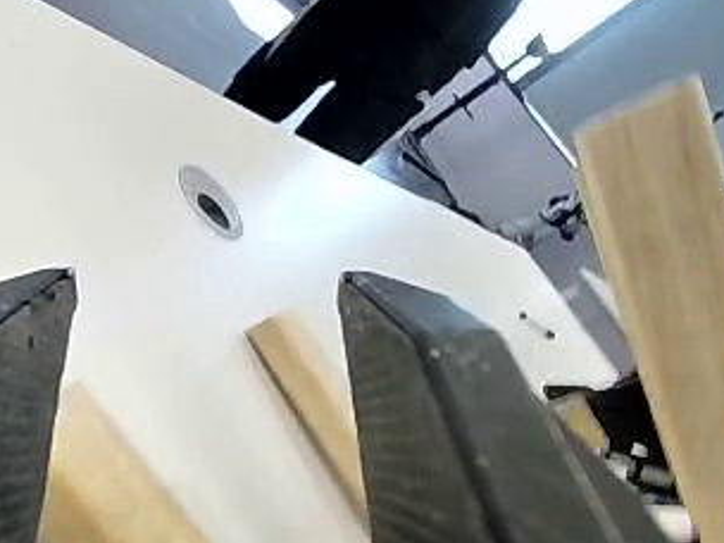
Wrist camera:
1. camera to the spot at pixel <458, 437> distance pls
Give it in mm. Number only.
64
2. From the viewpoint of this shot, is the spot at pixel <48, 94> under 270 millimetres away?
no
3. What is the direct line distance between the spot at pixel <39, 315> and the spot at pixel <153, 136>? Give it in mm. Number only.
438
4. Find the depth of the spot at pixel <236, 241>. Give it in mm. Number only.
497
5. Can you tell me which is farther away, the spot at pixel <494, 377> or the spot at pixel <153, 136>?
spot at pixel <153, 136>
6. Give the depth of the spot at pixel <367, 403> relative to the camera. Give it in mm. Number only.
91
